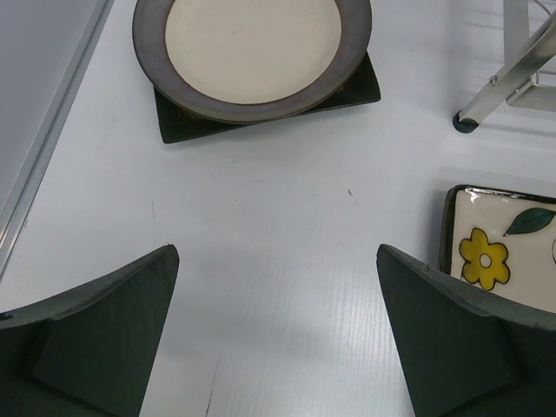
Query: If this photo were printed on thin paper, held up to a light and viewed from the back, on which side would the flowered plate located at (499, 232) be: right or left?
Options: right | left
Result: left
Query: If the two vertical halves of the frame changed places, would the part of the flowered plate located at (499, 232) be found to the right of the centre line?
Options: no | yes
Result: no
